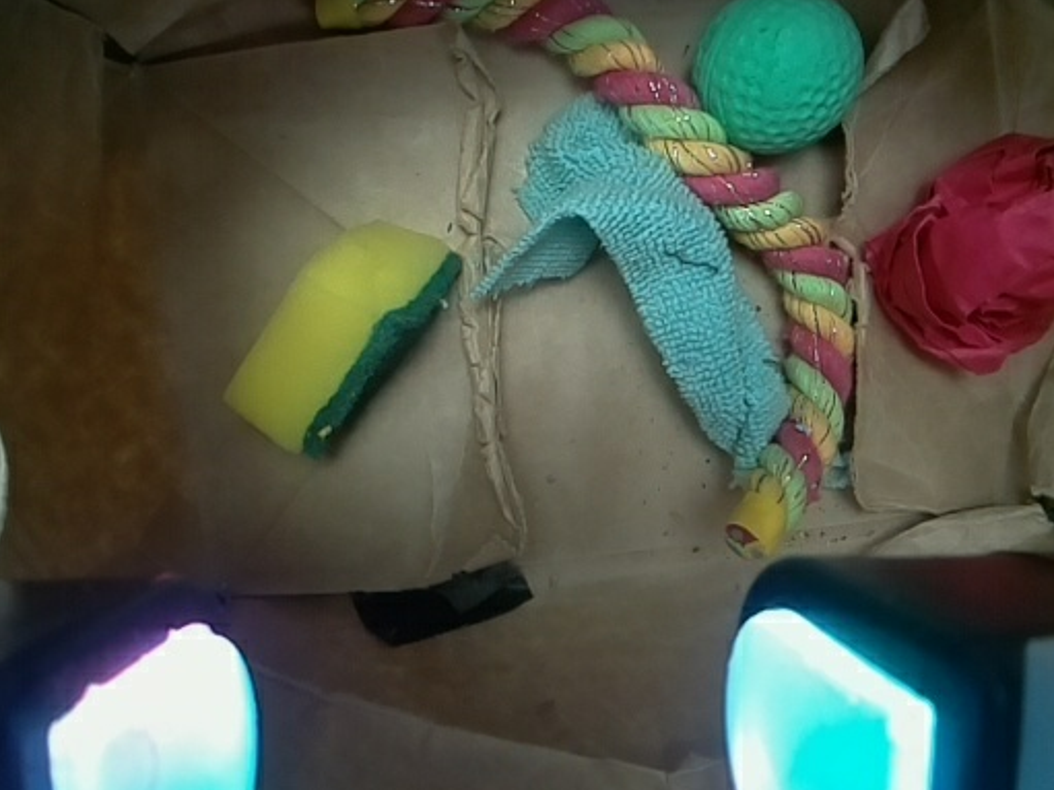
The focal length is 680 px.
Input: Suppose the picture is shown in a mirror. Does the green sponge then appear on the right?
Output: Yes.
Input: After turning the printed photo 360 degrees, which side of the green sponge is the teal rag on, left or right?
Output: Right.
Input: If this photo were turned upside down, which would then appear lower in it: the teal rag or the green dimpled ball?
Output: The green dimpled ball.
